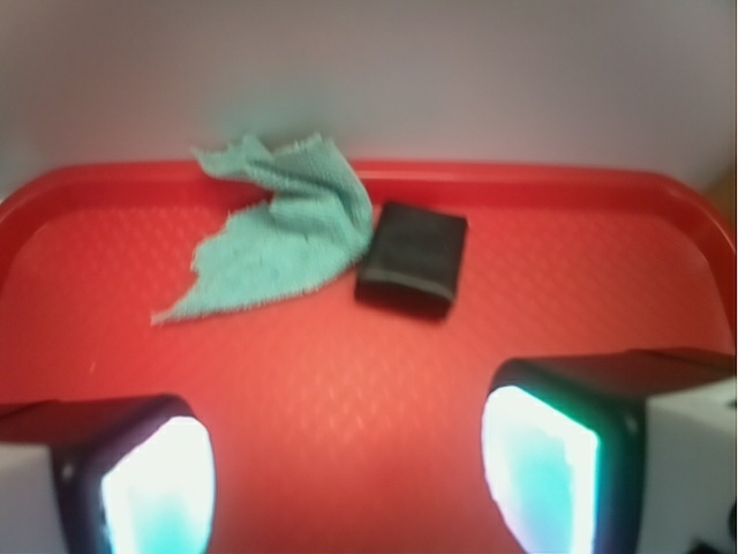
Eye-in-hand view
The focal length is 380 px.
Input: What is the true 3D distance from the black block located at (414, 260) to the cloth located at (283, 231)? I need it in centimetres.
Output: That's roughly 6.7 centimetres.
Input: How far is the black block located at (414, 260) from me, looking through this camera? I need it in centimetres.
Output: It's about 16.3 centimetres away.
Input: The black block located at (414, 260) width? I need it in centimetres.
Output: It measures about 3.9 centimetres.
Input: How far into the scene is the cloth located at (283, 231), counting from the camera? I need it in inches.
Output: Maybe 7.4 inches.
